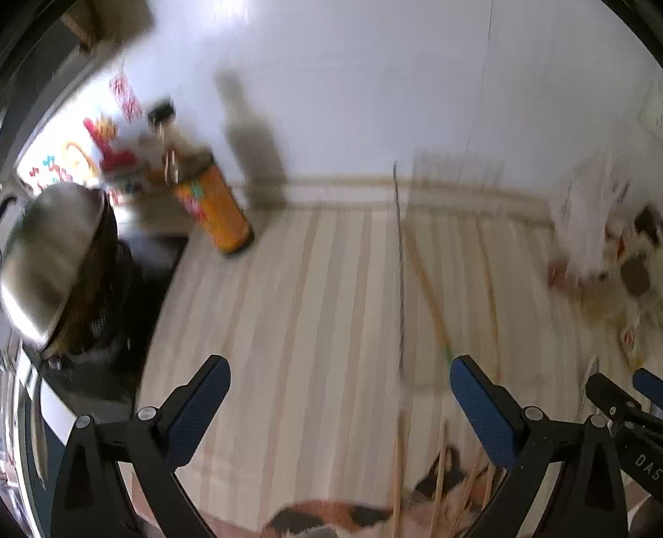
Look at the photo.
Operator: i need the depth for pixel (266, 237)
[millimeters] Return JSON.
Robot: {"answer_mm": 392}
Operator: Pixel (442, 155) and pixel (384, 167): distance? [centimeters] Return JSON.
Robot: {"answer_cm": 8.1}
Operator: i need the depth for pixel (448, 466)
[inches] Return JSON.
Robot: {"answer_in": 8.2}
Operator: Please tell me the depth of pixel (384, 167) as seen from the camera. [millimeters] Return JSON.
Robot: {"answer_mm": 341}
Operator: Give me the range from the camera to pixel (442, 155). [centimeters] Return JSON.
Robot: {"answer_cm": 30.5}
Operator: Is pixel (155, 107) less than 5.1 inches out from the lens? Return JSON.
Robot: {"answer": false}
